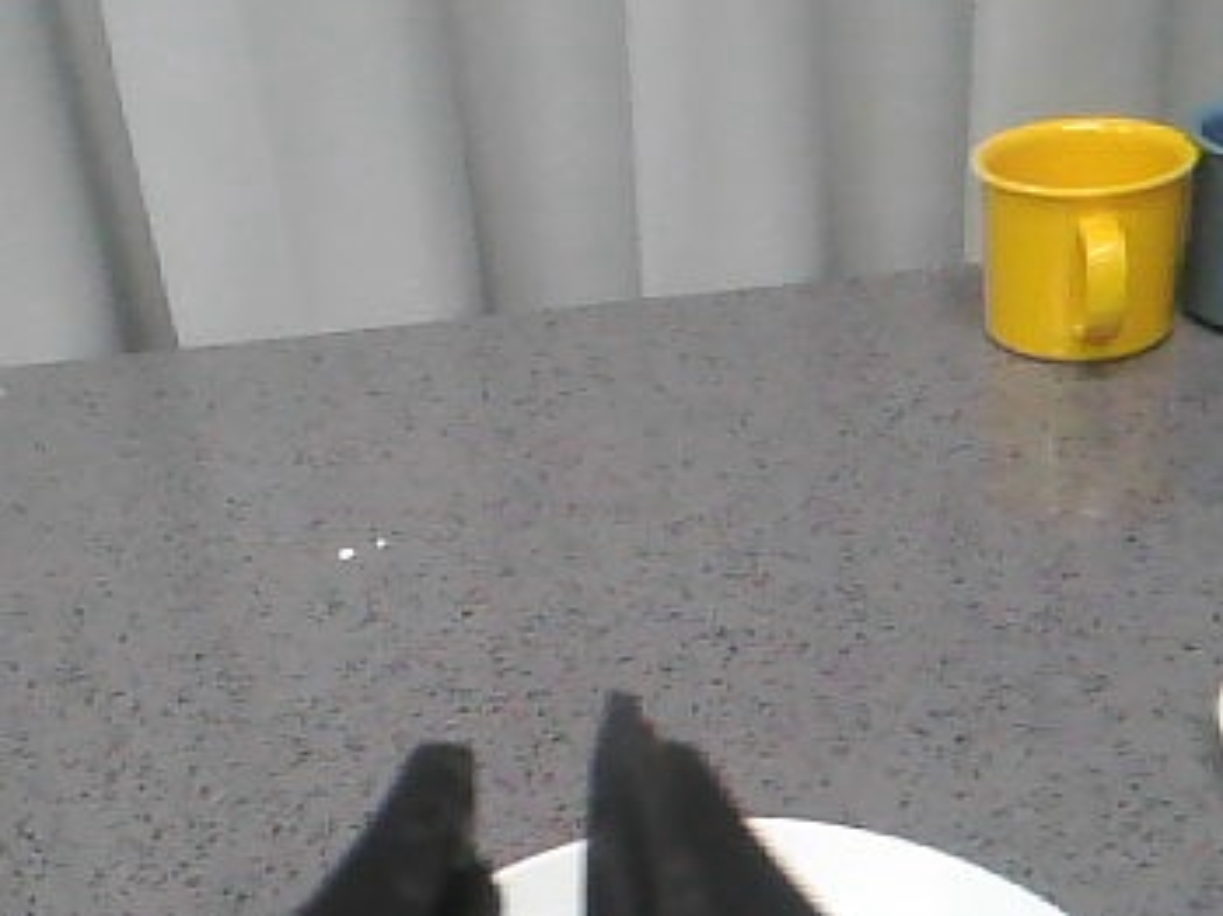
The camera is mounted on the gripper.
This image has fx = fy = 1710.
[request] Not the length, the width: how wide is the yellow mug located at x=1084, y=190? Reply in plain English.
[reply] A gripper closing on the yellow mug located at x=1084, y=190 needs an opening of about 6.6 centimeters.
